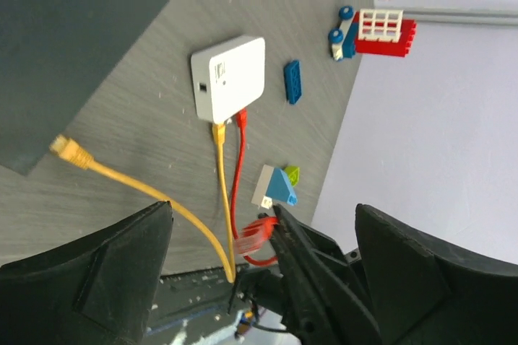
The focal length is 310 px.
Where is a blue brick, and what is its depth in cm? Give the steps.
Position in the image: (292, 68)
Edges: (291, 61), (294, 103)
Size in pixels = √((294 − 291)² + (103 − 61)²) = 42 px
Real size ≈ 6.7 cm
Depth = focal length × real size ÷ size in pixels = 310 × 6.7 ÷ 42 = 49.5 cm
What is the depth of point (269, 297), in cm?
54.5
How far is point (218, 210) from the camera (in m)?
0.407
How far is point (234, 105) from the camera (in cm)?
33.5
